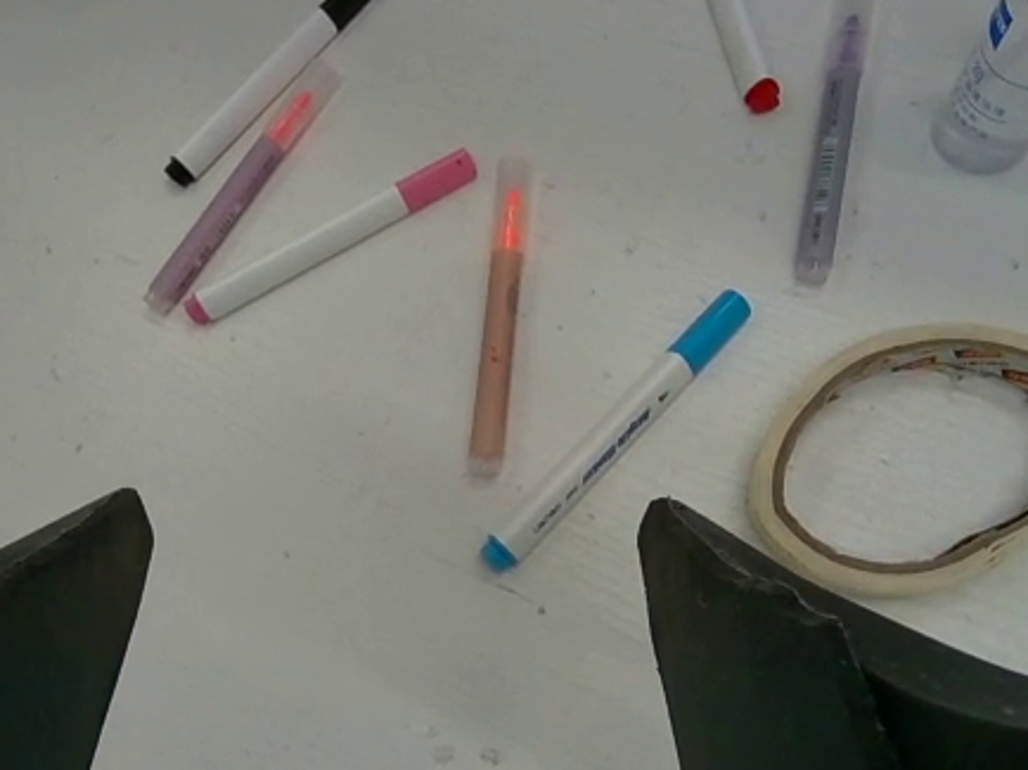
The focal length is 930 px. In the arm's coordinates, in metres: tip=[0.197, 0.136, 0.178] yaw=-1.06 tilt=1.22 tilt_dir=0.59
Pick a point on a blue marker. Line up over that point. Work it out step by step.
Blue marker: at (685, 358)
Where the gripper would land: (516, 627)
Error right in the image ≈ 0.060 m
Error up in the image ≈ 0.084 m
Image right, in the arm's axes = (cos(yaw), sin(yaw)) = (cos(-1.06), sin(-1.06)) = (0.489, -0.872)
Image up, in the arm's axes = (-sin(yaw), cos(yaw)) = (0.872, 0.489)
Move = error right * image right + error up * image up = 0.060 * (0.489, -0.872) + 0.084 * (0.872, 0.489) = (0.103, -0.011) m
Target = tip + move = (0.197, 0.136) + (0.103, -0.011) = (0.300, 0.125) m
Length of the move = sqrt(0.103^2 + (-0.011)^2) = 0.104 m
Lined up to begin with (within 0.02 m)? 0.104 >= 0.02, so no
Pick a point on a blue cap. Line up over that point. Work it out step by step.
Blue cap: at (728, 311)
Where the gripper would land: (516, 627)
Error right in the image ≈ 0.075 m
Error up in the image ≈ 0.100 m
Image right, in the arm's axes = (cos(yaw), sin(yaw)) = (cos(-1.06), sin(-1.06)) = (0.489, -0.872)
Image up, in the arm's axes = (-sin(yaw), cos(yaw)) = (0.872, 0.489)
Move = error right * image right + error up * image up = 0.075 * (0.489, -0.872) + 0.100 * (0.872, 0.489) = (0.124, -0.017) m
Target = tip + move = (0.197, 0.136) + (0.124, -0.017) = (0.321, 0.119) m
Length of the move = sqrt(0.124^2 + (-0.017)^2) = 0.125 m
Lined up to begin with (within 0.02 m)? 0.125 >= 0.02, so no
